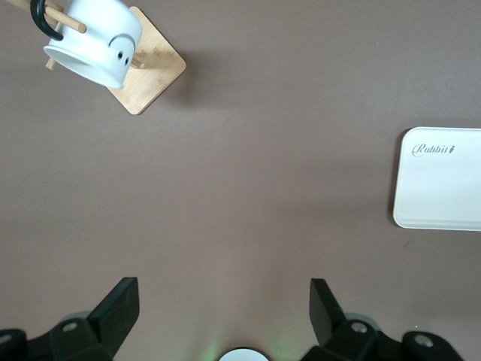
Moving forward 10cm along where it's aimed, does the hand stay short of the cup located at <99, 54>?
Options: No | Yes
Yes
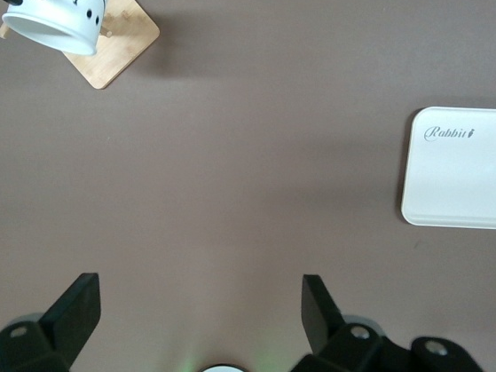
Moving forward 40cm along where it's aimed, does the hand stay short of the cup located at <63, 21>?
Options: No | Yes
No
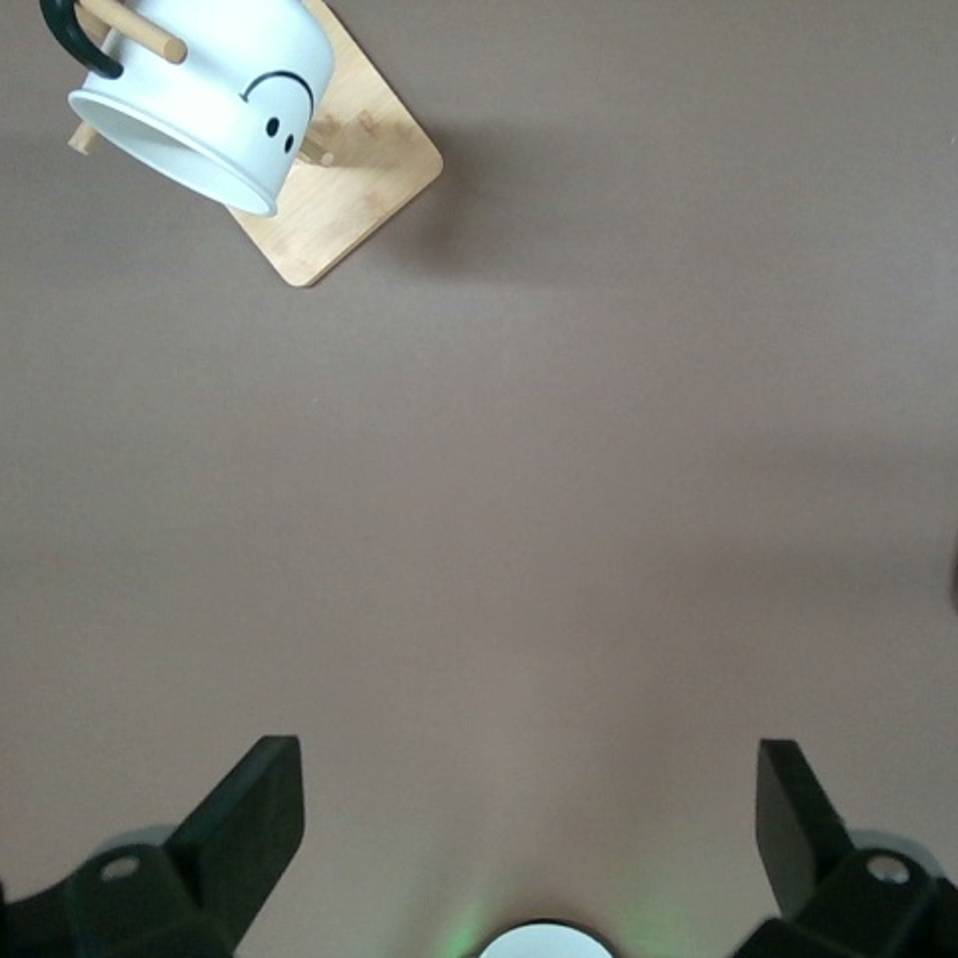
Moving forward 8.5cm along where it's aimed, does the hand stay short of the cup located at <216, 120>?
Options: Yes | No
Yes
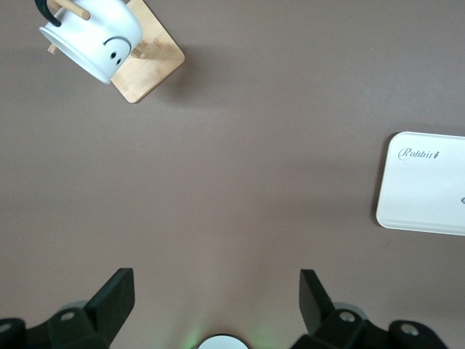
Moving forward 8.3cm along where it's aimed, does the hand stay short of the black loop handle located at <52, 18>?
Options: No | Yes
Yes
